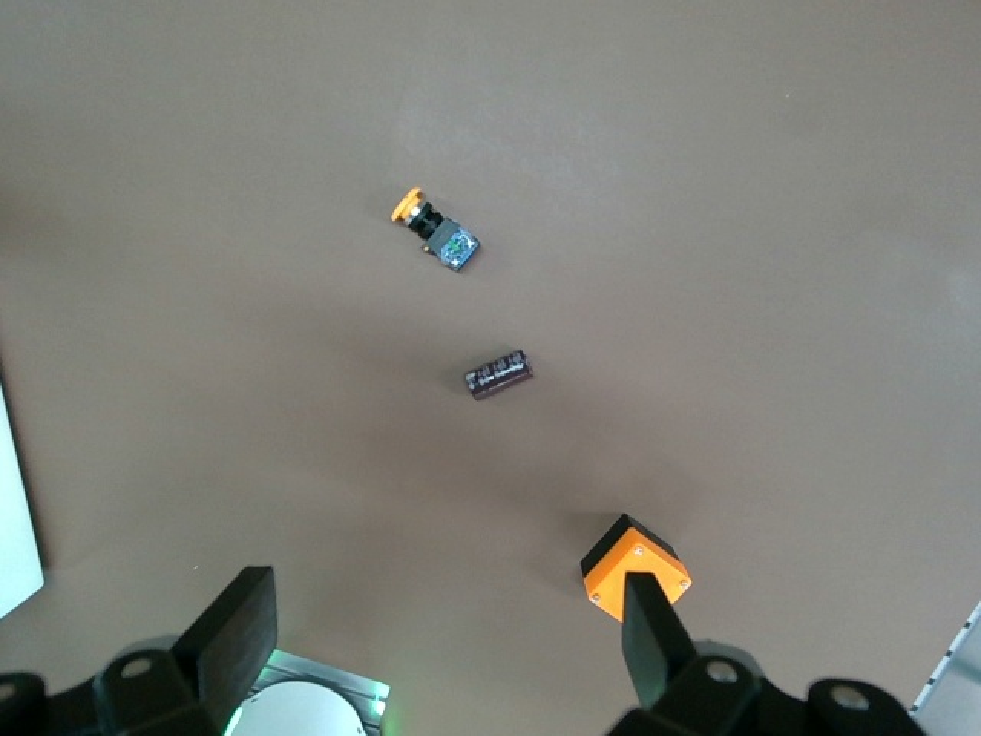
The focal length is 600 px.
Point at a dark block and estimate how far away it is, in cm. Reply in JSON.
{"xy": [501, 374], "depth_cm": 57.2}
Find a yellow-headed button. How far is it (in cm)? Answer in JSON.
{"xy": [436, 227], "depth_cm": 53.8}
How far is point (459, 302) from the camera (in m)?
0.58
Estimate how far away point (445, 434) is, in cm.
60.9
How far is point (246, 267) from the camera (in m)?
0.57
